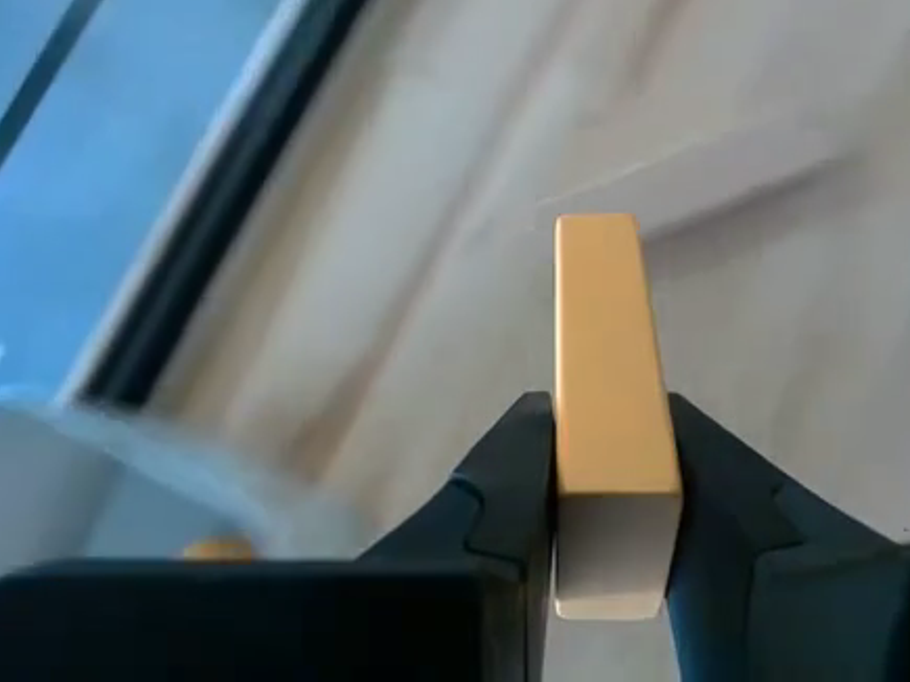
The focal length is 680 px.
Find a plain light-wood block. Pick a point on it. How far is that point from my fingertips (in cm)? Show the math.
Where the fingertips would meet: at (603, 430), depth ≈ 11.0 cm
Plain light-wood block: at (616, 463), depth ≈ 8.6 cm
Forward = object depth − fingertip depth = 8.6 − 11.0 = -2.4 cm
Right of the fingertips ≈ -0.1 cm
Down from the fingertips ≈ 0.0 cm
Straight-line distance = √(forward² + right² + down²) = √((-2.4)² + (-0.1)² + 0.0²) = 2.4 cm
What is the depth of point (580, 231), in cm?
12.6
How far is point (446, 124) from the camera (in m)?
0.309
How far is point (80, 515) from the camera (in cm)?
29.2
